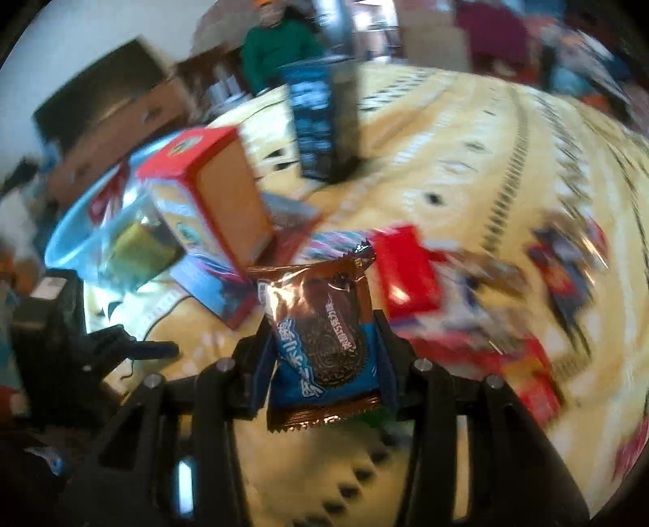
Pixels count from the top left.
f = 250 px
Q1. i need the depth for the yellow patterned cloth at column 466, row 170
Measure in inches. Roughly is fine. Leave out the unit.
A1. 13

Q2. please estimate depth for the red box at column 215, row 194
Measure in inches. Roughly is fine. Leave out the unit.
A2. 7

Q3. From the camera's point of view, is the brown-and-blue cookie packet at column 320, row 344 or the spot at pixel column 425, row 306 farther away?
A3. spot at pixel column 425, row 306

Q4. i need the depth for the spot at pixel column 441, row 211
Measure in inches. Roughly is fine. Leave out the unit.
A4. 11

